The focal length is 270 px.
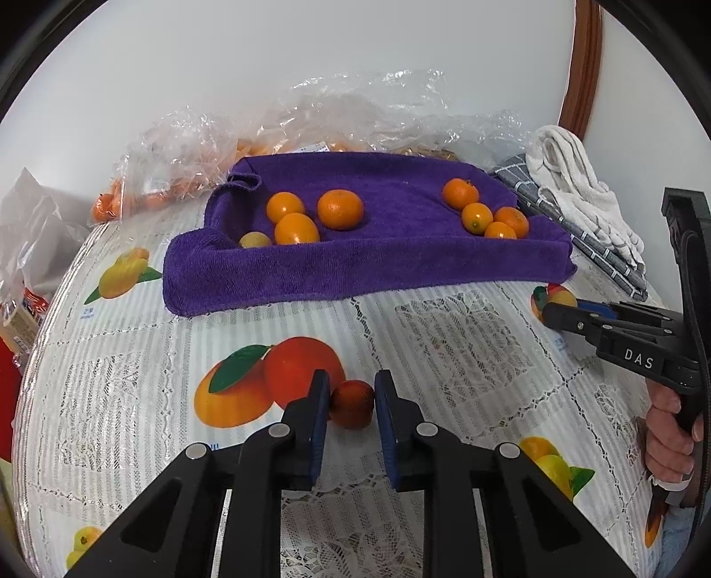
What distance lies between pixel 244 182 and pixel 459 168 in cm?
28.6

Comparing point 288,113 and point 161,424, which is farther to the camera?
point 288,113

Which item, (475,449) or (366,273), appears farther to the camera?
(366,273)

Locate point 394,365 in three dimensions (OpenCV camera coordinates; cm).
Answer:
(2.4, 3.3, 15.1)

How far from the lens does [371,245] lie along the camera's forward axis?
0.541 ft

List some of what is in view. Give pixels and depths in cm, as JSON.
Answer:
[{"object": "tablecloth", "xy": [445, 338], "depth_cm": 16.6}, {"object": "small reddish-orange fruit", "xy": [351, 405], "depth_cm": 11.2}, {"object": "small yellowish fruit", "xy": [254, 240], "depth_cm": 17.9}, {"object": "purple towel", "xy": [365, 267], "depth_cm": 17.1}]

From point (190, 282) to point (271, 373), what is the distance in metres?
0.076

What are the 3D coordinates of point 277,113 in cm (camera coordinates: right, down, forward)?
(-10.5, -27.6, 31.0)

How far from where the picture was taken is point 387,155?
31.2cm

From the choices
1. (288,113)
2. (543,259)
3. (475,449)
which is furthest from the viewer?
(288,113)

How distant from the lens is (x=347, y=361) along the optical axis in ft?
0.490

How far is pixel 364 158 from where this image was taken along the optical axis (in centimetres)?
30.7

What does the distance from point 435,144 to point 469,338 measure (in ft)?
0.989

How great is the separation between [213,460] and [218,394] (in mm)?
71

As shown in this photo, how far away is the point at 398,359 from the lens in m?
0.153

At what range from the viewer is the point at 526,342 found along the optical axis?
0.168m

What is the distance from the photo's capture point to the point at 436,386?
14.3 cm

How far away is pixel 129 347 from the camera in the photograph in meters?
0.136
